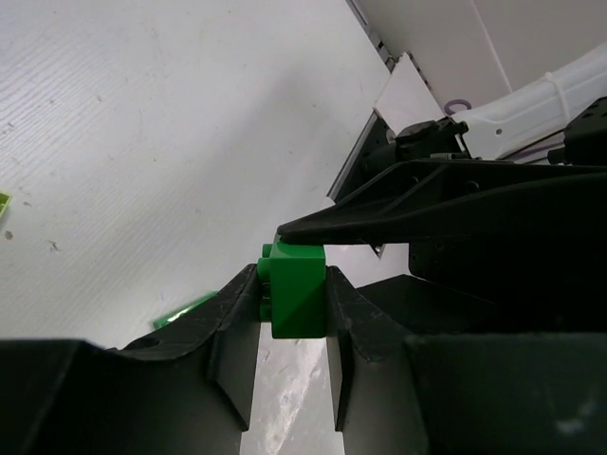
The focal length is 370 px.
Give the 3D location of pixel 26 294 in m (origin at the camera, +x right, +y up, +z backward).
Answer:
(-0.191, -0.042, -0.251)

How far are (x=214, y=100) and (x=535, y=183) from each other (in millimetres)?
336

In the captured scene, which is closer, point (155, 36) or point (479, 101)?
point (155, 36)

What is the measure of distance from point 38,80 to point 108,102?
49 millimetres

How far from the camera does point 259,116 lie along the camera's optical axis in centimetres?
42.2

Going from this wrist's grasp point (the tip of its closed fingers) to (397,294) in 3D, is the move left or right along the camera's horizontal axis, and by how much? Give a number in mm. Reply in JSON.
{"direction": "right", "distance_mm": 47}

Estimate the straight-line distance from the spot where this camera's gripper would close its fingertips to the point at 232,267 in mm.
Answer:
227

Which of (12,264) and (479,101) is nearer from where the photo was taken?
(12,264)

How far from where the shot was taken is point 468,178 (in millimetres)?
156

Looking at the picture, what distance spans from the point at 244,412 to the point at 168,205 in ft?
0.864

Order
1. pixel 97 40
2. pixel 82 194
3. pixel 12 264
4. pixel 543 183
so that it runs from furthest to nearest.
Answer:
pixel 97 40 > pixel 82 194 > pixel 12 264 > pixel 543 183

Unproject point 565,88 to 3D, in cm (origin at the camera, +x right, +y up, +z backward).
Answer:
(27.1, 15.1, -38.3)

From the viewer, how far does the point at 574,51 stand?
0.598 m

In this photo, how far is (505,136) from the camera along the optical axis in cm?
41.2

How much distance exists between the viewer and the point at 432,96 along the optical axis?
73.3 cm

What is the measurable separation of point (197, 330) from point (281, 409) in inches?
13.07

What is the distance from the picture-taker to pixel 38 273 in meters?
0.257

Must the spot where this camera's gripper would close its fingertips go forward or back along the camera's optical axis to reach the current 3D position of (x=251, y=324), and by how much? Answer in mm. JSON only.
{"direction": "back", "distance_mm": 34}

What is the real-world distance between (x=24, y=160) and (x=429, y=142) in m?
0.386

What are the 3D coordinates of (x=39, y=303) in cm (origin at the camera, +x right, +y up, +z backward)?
(-18.5, -4.9, -25.5)

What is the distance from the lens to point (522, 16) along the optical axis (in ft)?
1.932

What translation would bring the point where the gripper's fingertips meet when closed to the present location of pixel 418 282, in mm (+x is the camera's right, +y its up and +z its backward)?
(61, -8, -31)

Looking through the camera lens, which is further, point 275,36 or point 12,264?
point 275,36

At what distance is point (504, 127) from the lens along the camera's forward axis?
40.9 cm

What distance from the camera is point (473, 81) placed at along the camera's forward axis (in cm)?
68.9

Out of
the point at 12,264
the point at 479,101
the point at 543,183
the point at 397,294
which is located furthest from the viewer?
the point at 479,101

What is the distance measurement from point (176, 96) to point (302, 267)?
0.295 meters
